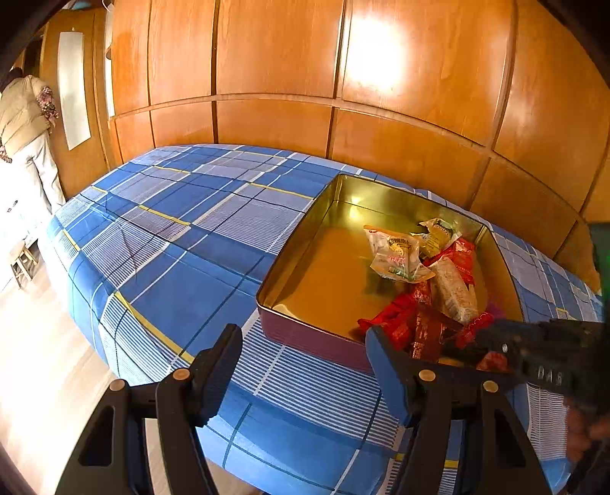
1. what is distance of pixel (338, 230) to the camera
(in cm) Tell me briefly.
The estimated depth of pixel (338, 230) from the camera is 32.8 cm.
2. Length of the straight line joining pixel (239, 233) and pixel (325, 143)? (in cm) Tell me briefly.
Between pixel (239, 233) and pixel (325, 143), the distance is 38.0 cm.
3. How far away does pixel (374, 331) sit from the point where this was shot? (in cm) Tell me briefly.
Pixel (374, 331) has a depth from the camera of 9.8 cm.
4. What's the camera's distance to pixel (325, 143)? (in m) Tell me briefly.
Pixel (325, 143) sits 0.543 m from the camera.
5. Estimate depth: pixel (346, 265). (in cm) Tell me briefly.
In this image, the depth of pixel (346, 265) is roughly 28.1 cm.
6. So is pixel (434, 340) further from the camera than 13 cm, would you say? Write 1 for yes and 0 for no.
1
